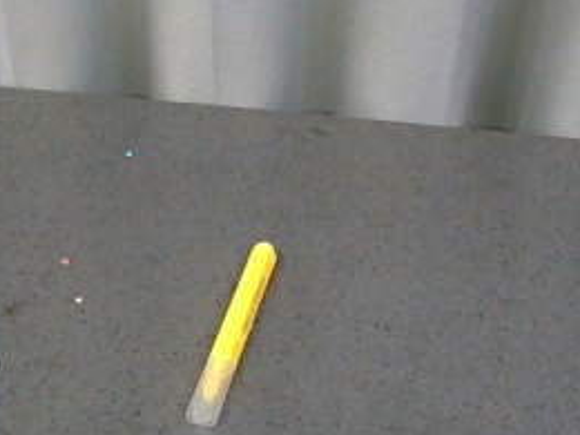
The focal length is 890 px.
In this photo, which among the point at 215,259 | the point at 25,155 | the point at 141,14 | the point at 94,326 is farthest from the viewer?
the point at 141,14

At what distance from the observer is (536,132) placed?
70.2 centimetres

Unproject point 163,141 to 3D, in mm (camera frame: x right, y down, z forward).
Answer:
(-92, -56, 648)

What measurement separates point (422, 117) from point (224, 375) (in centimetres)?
31.1

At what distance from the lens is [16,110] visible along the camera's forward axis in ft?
2.219

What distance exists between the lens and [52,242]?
547mm

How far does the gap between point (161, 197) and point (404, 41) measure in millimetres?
215

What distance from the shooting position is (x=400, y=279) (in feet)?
1.760

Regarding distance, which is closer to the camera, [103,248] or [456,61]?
[103,248]

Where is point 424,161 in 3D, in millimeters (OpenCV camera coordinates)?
(98, -41, 649)

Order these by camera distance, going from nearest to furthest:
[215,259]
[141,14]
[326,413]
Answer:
[326,413]
[215,259]
[141,14]

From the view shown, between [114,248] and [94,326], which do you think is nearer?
[94,326]

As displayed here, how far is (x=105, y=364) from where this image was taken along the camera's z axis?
0.466m

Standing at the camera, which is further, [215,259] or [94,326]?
[215,259]

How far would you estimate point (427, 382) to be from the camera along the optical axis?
0.470 m

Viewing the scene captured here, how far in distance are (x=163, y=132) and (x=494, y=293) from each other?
27.2 centimetres

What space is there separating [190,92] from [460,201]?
9.06 inches

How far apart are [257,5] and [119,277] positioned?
0.237 meters

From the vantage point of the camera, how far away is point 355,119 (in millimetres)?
694

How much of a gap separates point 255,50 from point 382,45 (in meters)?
0.095

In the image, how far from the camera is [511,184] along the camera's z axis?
630 millimetres

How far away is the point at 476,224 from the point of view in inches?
23.08

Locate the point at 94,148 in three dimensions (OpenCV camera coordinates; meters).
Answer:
(-0.141, -0.050, 0.637)
